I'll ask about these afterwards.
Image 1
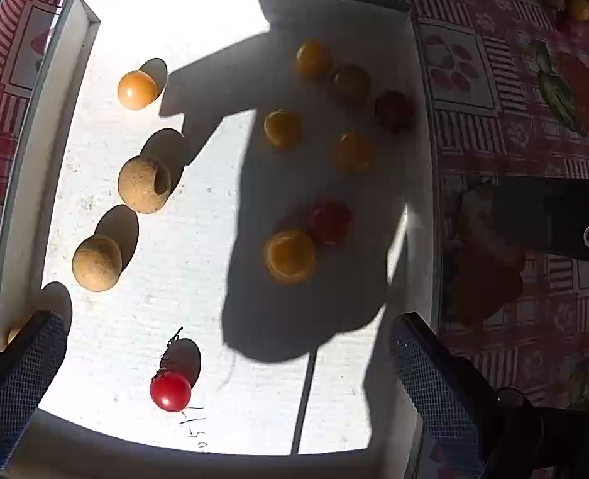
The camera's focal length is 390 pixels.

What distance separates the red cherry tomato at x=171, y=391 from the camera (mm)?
The depth is 163mm.
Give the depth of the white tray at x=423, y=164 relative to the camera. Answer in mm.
Approximately 190mm.
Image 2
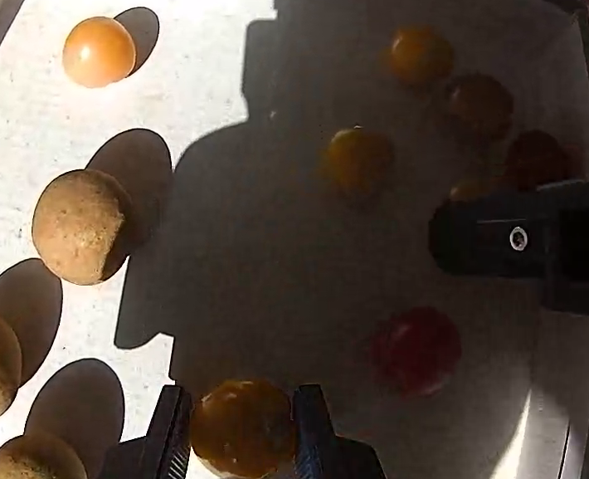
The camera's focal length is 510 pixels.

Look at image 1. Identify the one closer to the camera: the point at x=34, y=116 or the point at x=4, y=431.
The point at x=4, y=431 is nearer the lens.
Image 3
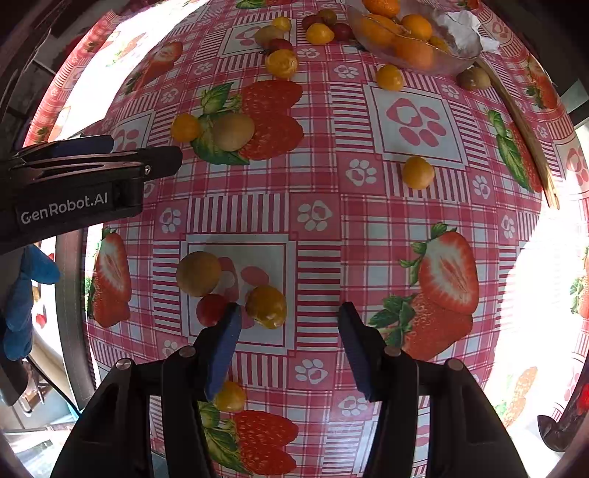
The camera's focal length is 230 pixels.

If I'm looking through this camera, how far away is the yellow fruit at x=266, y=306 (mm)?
Looks like 112mm.
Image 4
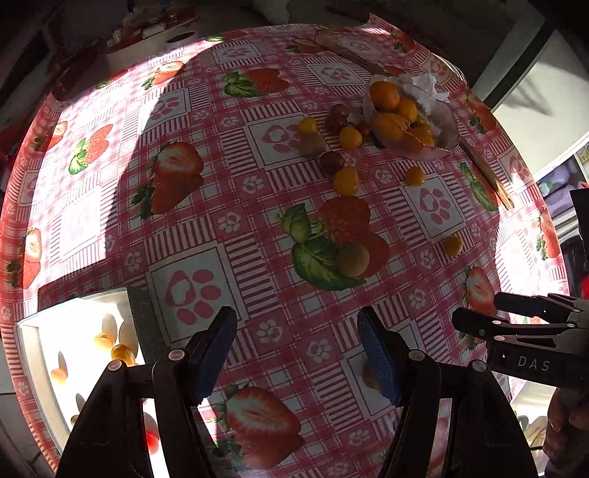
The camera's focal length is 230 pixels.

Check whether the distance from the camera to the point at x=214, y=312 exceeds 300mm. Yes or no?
no
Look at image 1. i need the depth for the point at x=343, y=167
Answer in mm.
Looks like 196mm.
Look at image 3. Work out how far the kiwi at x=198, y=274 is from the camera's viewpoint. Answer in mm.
Around 113mm.
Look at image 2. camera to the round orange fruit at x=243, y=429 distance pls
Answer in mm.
Depth: 102mm.
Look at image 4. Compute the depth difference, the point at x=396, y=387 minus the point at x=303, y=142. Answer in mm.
I'd say -130mm.
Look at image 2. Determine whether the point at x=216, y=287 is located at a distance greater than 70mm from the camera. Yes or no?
yes
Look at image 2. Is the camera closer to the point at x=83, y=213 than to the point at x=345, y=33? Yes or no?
yes
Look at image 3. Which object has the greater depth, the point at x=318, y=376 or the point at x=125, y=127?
I think the point at x=125, y=127.
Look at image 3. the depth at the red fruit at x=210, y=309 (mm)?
It's about 118mm away.
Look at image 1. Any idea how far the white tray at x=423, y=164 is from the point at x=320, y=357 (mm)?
Looks like 109mm.
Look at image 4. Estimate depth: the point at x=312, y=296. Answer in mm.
The point at x=312, y=296 sits about 172mm away.
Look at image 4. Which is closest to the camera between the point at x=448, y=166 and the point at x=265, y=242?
It's the point at x=265, y=242.
